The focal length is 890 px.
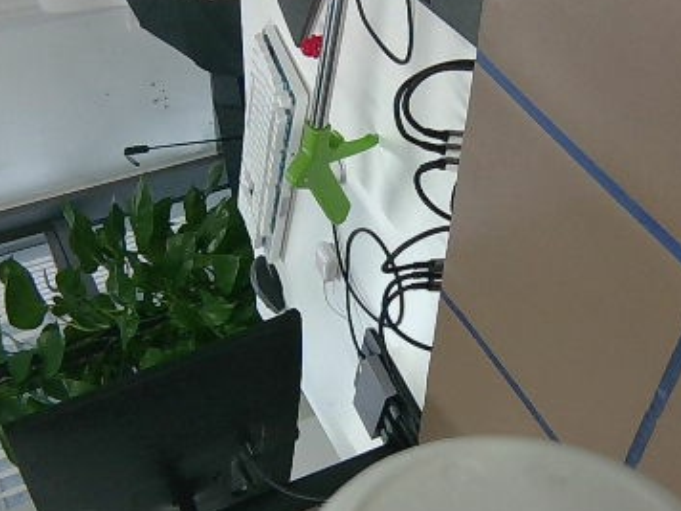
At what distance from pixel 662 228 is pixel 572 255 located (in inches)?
3.76

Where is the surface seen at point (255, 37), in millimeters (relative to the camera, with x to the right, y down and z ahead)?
(-111, -288, 1186)

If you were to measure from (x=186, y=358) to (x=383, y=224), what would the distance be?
0.275 metres

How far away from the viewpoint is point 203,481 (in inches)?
43.79

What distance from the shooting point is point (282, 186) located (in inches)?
51.22

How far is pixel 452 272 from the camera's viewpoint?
74.9cm

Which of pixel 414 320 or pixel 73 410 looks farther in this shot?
pixel 414 320

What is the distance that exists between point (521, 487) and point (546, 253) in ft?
1.583

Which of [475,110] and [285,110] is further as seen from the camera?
[285,110]

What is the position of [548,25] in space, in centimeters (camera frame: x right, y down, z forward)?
(12.5, -13.9, 52.7)

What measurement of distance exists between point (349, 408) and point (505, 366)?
0.690m

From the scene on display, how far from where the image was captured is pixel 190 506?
1103 millimetres

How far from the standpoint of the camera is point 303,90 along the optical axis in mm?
1132

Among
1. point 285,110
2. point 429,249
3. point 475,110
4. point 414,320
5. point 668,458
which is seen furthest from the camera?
point 285,110

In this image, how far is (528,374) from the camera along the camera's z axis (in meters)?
0.683

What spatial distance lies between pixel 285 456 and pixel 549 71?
2.529 feet

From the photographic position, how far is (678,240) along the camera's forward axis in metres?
0.478

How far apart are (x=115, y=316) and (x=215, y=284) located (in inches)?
13.19

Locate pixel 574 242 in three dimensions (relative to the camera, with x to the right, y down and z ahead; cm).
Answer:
(15.3, -0.9, 57.0)

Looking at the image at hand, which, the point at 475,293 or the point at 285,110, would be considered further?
the point at 285,110

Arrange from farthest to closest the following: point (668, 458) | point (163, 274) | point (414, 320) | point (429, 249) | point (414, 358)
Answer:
1. point (163, 274)
2. point (414, 358)
3. point (414, 320)
4. point (429, 249)
5. point (668, 458)

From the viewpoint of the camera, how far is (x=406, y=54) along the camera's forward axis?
857mm

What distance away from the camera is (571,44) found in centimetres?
51.3
